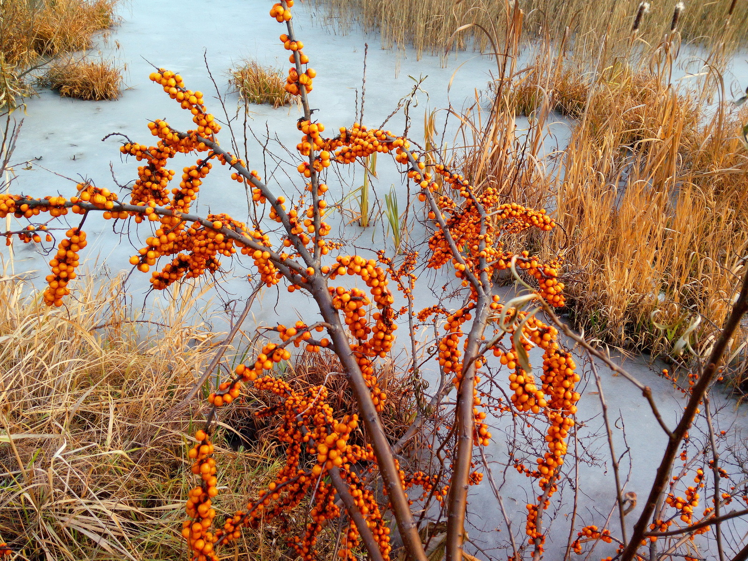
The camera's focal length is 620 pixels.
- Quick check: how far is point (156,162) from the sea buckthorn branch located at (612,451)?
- 82.2 cm
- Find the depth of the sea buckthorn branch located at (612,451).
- 91.6 cm
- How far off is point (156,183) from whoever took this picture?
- 99.7 cm
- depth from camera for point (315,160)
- 99.1 cm
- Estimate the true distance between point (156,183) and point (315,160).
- 25.8 cm
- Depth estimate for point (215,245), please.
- 90.2 cm
